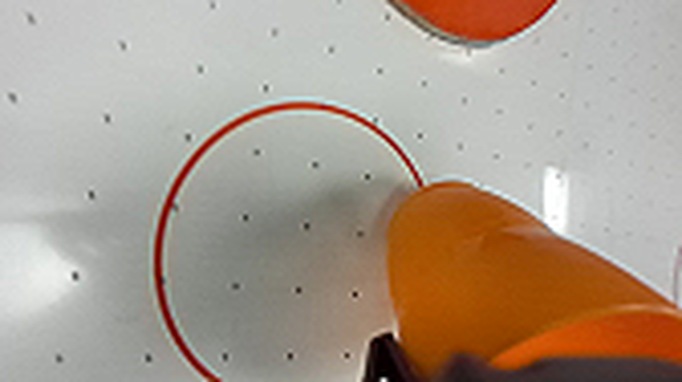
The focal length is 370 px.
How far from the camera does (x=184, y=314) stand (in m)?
0.131

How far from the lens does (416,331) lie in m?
0.097

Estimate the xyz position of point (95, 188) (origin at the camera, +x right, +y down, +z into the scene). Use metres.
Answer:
(-0.081, -0.001, 0.122)

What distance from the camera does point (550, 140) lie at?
0.211 metres

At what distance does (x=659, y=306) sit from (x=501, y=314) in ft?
0.099

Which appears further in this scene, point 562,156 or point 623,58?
point 623,58

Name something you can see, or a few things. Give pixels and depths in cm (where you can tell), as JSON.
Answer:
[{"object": "held orange bowl", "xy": [489, 286], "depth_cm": 8.5}, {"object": "red ring", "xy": [274, 233]}]

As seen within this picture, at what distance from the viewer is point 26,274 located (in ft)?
0.364

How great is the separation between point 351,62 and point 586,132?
163 mm

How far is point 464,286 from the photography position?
90 millimetres

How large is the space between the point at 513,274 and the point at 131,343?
12.1cm

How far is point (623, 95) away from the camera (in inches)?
9.77

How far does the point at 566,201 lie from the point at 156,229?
21.5 cm

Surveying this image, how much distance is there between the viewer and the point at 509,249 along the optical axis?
9.2 centimetres

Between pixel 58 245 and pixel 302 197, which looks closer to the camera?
pixel 58 245

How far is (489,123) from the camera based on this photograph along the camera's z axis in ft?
0.626

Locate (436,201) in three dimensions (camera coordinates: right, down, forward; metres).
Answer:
(0.035, 0.004, 0.135)

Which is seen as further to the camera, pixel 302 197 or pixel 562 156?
pixel 562 156
